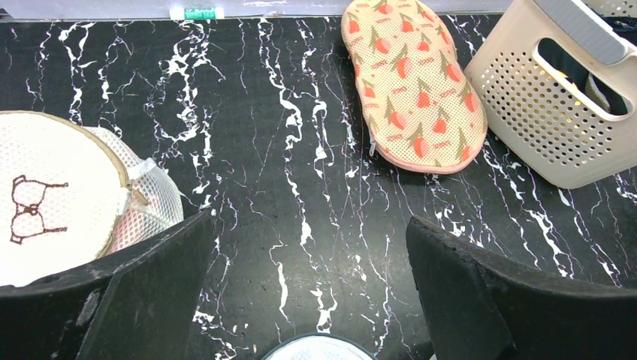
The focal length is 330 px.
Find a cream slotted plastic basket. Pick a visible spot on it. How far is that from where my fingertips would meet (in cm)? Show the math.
Where the fingertips would meet: at (308, 224), depth ≈ 14.9 cm
Cream slotted plastic basket: at (526, 112), depth ≈ 41.1 cm
Ahead = object depth − fingertip depth = 41.1 − 14.9 = 26.2 cm
Right of the fingertips ≈ 27.5 cm
Down from the fingertips ≈ -10.9 cm
Total distance = √(ahead² + right² + down²) = √(26.2² + 27.5² + (-10.9)²) = 39.5 cm
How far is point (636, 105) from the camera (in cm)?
31.4
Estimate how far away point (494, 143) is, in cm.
47.4
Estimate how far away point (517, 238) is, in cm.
41.7
